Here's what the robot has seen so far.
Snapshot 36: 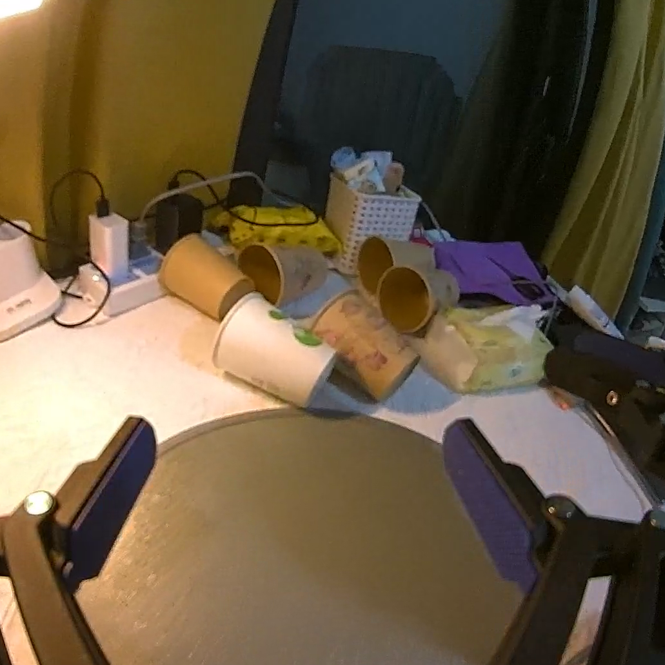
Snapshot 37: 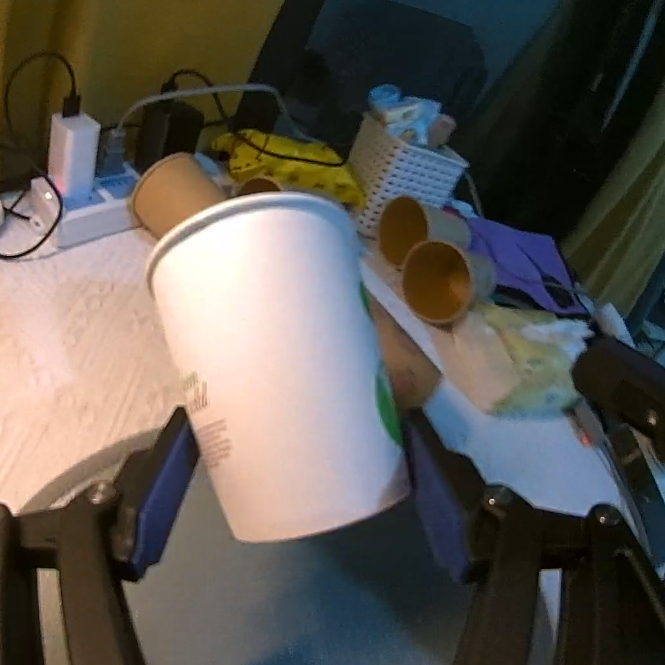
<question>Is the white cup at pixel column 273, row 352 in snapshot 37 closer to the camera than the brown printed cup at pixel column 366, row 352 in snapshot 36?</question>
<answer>Yes.</answer>
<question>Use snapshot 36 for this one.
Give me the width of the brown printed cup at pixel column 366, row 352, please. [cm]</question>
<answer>5.1 centimetres.</answer>
